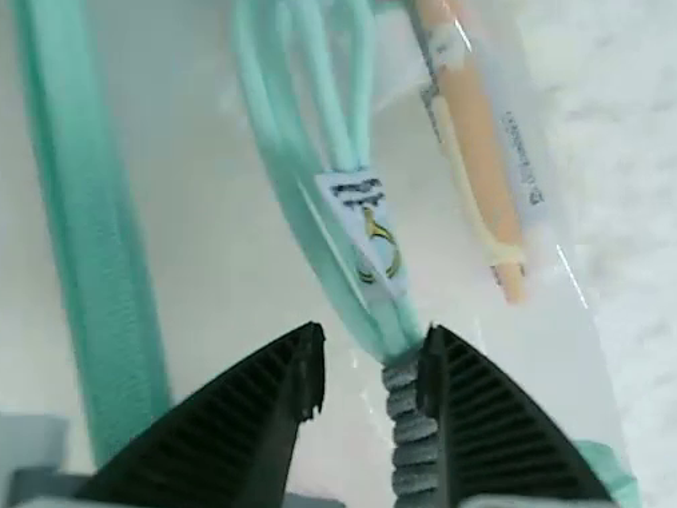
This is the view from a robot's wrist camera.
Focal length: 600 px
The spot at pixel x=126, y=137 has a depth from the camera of 22.2 cm.
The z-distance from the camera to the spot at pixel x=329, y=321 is 24.3 cm.
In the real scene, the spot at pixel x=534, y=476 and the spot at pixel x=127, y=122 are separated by 18.7 cm, point to point.
